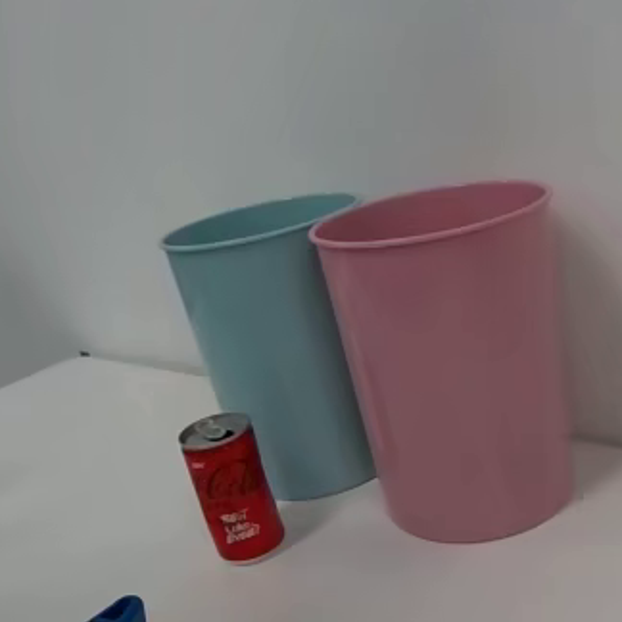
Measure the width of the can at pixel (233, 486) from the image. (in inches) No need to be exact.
2 inches
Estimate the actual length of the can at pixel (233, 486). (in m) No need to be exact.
Roughly 0.11 meters.
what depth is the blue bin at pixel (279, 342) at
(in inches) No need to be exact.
It's 22 inches away.
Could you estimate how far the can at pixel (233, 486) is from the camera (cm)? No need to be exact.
About 53 centimeters from the camera.
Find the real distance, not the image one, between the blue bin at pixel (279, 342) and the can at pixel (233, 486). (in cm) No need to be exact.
Roughly 11 centimeters.
